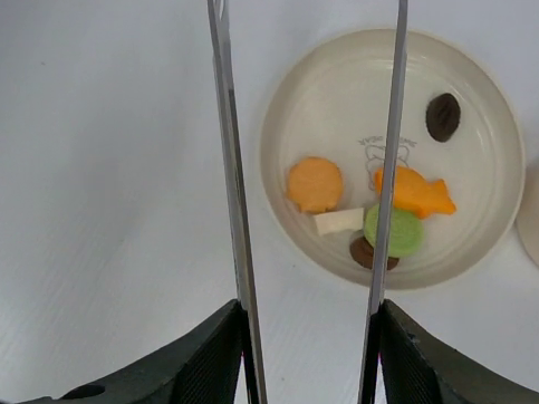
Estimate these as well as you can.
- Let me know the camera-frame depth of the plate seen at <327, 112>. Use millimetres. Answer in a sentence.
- That's 333 mm.
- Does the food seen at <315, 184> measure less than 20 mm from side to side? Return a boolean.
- false
